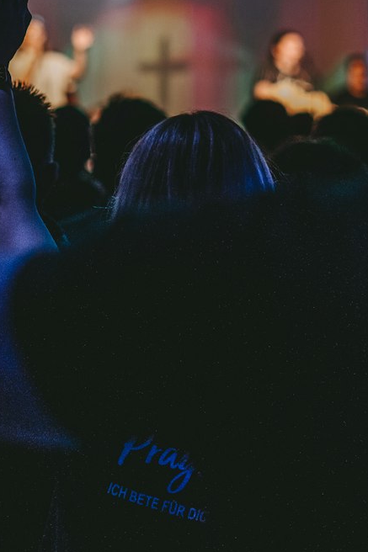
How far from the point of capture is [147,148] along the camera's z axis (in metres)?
1.64

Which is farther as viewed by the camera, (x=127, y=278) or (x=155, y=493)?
(x=155, y=493)

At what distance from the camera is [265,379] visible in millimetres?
747

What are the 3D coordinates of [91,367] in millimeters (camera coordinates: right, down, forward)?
(-61, 59, 728)

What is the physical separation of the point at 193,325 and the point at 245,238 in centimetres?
7

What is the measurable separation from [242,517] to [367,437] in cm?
12

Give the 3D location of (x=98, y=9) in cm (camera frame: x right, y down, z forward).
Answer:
(-98, -304, 1233)

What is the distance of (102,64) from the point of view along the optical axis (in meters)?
12.3

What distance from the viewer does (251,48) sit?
12805 mm

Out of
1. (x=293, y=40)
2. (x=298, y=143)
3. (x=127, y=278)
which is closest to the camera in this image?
(x=127, y=278)

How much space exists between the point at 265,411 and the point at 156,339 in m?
0.09

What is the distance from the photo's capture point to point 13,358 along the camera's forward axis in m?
0.73

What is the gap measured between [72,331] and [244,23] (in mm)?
12483

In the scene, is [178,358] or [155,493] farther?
[155,493]

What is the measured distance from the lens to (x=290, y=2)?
504 inches

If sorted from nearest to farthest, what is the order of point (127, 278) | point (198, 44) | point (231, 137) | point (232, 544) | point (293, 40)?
point (127, 278) < point (232, 544) < point (231, 137) < point (293, 40) < point (198, 44)

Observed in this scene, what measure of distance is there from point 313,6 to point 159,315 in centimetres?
1270

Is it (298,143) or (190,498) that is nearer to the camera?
(190,498)

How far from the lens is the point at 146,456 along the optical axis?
1.20m

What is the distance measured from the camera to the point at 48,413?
0.74 metres

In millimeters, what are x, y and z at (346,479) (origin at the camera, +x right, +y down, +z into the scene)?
(110, 136, 778)

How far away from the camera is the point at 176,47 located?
496 inches

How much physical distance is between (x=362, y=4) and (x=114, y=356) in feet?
43.9
